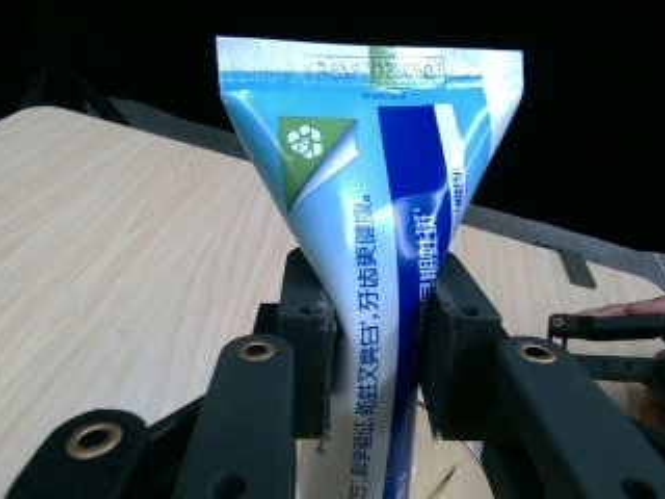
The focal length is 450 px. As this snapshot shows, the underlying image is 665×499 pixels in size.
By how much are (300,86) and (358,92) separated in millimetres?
11

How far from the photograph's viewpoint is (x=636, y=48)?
1019 mm

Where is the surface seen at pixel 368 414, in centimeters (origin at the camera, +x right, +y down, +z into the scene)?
(0.7, 3.2, 8.9)

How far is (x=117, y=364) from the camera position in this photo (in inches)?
9.40

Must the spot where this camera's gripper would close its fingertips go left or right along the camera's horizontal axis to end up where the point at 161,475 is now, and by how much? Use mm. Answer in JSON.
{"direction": "left", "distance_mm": 32}

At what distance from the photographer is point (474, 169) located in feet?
0.287

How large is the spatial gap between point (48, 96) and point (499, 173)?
1.292 metres

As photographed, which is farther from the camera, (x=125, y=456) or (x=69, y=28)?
(x=69, y=28)

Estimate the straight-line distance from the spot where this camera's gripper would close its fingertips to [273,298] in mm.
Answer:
191

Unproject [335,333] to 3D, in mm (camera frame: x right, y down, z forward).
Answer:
(1, 16, 86)

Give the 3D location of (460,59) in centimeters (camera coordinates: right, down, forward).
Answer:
(2.5, -3.7, 8.8)

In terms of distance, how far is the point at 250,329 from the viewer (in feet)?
0.899

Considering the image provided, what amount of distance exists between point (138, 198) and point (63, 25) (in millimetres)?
1159

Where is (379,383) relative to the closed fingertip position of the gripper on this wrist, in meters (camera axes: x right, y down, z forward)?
(0.000, 0.018, -0.026)

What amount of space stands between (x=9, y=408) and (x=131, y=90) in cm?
139.7

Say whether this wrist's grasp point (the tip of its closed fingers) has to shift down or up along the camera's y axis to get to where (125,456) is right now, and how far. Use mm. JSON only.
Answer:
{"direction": "down", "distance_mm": 17}

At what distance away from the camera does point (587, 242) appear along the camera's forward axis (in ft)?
5.352

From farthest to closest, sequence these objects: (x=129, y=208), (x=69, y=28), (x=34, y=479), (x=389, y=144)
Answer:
1. (x=69, y=28)
2. (x=129, y=208)
3. (x=389, y=144)
4. (x=34, y=479)

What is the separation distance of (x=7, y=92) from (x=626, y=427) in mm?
1579

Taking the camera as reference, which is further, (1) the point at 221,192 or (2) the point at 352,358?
(1) the point at 221,192

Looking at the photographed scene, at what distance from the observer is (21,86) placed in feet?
4.096

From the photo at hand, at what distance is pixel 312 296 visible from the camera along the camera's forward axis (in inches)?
3.28

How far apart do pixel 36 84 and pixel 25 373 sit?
1.272m

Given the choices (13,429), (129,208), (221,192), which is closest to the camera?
(13,429)

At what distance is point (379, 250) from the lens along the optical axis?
0.084m

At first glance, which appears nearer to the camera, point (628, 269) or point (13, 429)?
point (13, 429)

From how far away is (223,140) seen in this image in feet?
4.982
